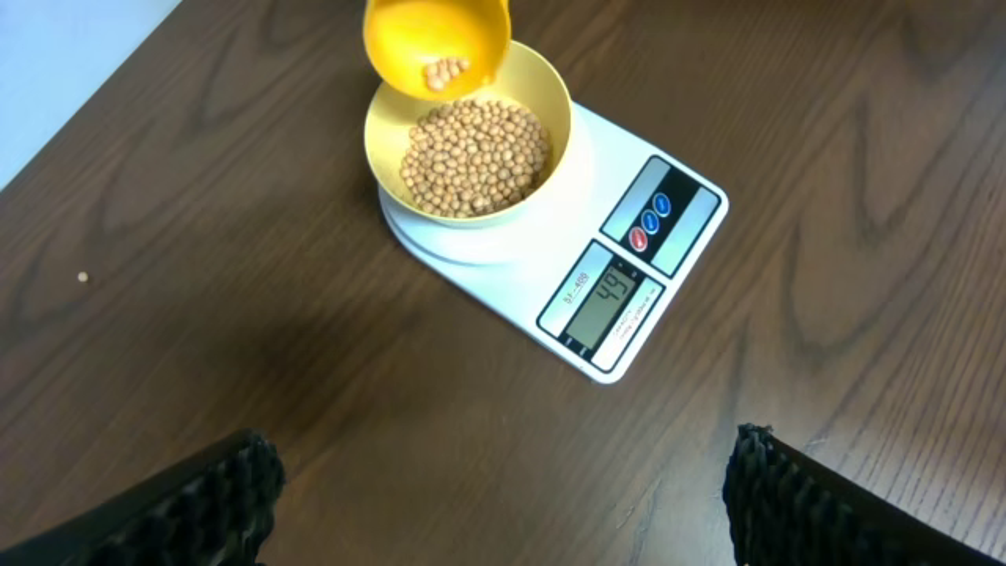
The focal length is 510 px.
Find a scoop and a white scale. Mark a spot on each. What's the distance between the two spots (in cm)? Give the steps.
Scoop: pixel (420, 32), depth ≈ 23.9 cm
White scale: pixel (577, 269), depth ≈ 31.9 cm
Offset in the image plane ≈ 13.8 cm
Depth offset = 31.9 − 23.9 = 8.0 cm
Straight-line distance = √(offset in the image plane² + depth offset²) = √(13.8² + 8.0²) = 16.0 cm
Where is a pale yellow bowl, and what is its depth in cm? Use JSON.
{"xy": [528, 85], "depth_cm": 31.4}
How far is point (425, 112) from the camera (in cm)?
33.2
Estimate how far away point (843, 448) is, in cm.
29.4
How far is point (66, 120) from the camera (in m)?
0.42
